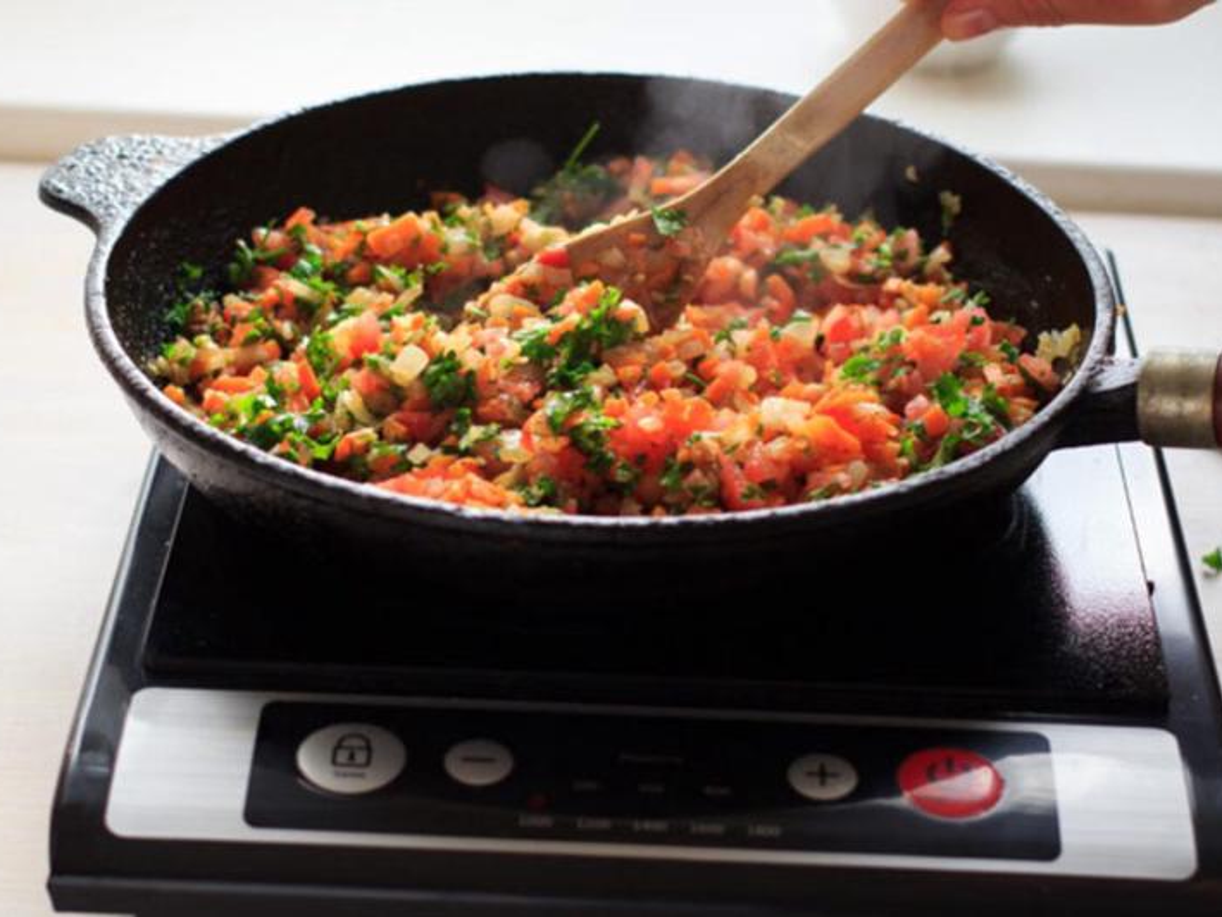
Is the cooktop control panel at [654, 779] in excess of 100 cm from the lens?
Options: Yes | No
No

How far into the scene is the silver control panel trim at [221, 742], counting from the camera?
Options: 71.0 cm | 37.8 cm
71.0 cm

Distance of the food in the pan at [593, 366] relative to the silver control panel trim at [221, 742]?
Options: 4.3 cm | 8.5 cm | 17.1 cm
17.1 cm

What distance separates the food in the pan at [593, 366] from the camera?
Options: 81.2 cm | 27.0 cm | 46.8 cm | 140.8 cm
81.2 cm

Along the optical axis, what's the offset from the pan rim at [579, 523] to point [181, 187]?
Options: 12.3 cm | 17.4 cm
17.4 cm

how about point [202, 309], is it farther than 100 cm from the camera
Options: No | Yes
No

